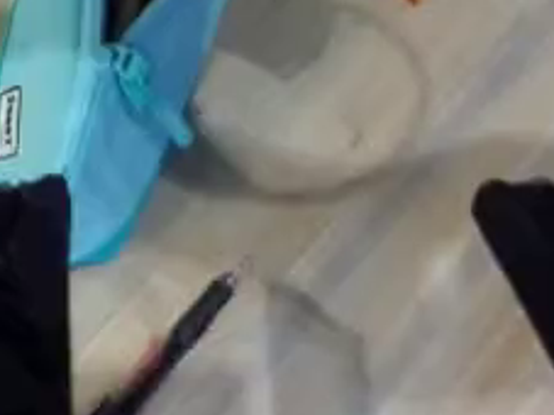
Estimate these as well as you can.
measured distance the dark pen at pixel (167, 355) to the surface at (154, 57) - 0.137 meters.
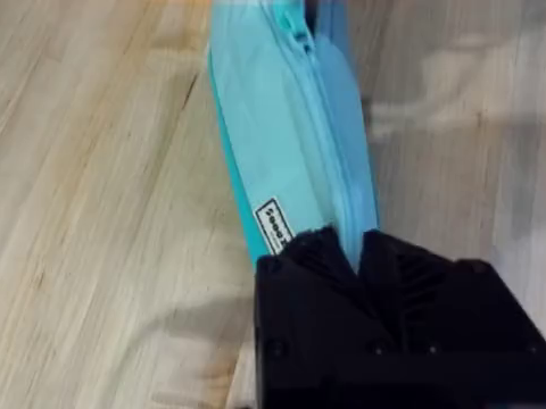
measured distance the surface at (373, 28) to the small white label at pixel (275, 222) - 0.202 meters.
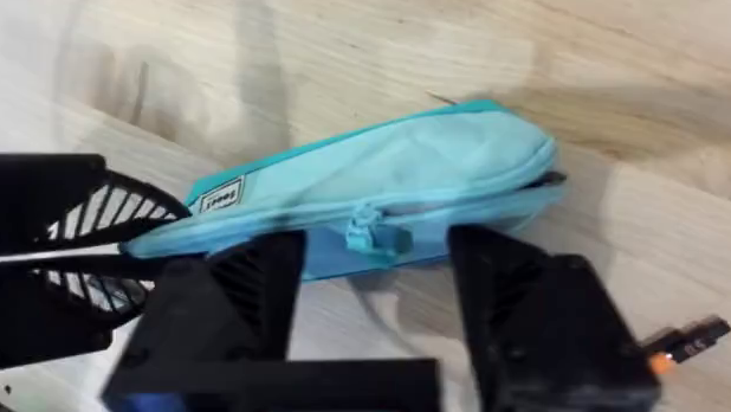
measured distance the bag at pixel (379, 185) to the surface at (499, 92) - 0.100 meters.
